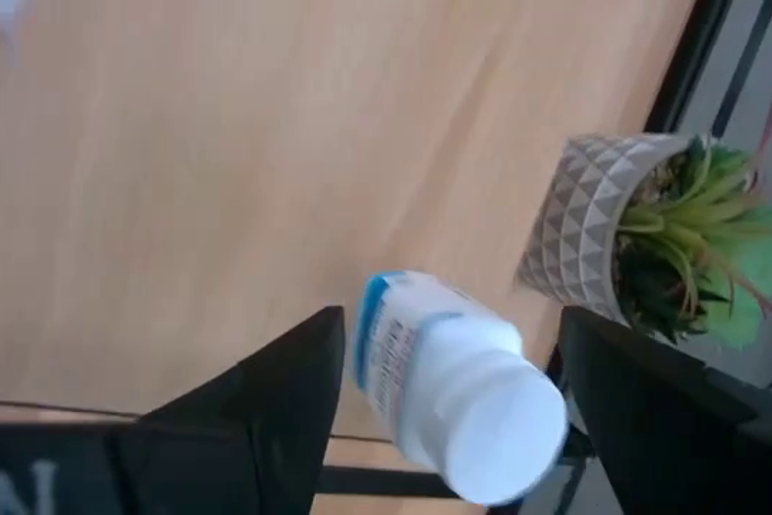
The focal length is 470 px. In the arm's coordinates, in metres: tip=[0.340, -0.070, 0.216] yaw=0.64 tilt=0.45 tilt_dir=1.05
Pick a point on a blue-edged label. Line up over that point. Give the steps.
Blue-edged label: pixel (392, 338)
Where the gripper would land: (345, 269)
Offset right in the image ≈ 0.001 m
Offset up in the image ≈ -0.013 m
Image right, in the arm's axes = (cos(yaw), sin(yaw)) = (cos(0.64), sin(0.64)) = (0.802, 0.597)
Image up, in the arm's axes = (-sin(yaw), cos(yaw)) = (-0.597, 0.802)
Move = offset right × image right + offset up × image up = 0.001 × (0.802, 0.597) + (-0.013) × (-0.597, 0.802) = (0.009, -0.010) m
New position = tip + move = (0.340, -0.070) + (0.009, -0.010) = (0.349, -0.080) m
Length of the move = √(0.009² + (-0.010)²) = 0.013 m
Already lined up (within 0.02 m)? 0.013 < 0.02, so yes
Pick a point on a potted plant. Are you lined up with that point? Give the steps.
Potted plant: pixel (661, 228)
Where the gripper would land: (345, 269)
Offset right in the image ≈ 0.179 m
Offset up in the image ≈ 0.008 m
Image right, in the arm's axes = (cos(yaw), sin(yaw)) = (cos(0.64), sin(0.64)) = (0.802, 0.597)
Image up, in the arm's axes = (-sin(yaw), cos(yaw)) = (-0.597, 0.802)
Move = offset right × image right + offset up × image up = 0.179 × (0.802, 0.597) + 0.008 × (-0.597, 0.802) = (0.139, 0.113) m
New position = tip + move = (0.340, -0.070) + (0.139, 0.113) = (0.479, 0.043) m
Length of the move = √(0.139² + 0.113²) = 0.179 m
Lined up (within 0.02 m)? 0.179 ≥ 0.02, so no
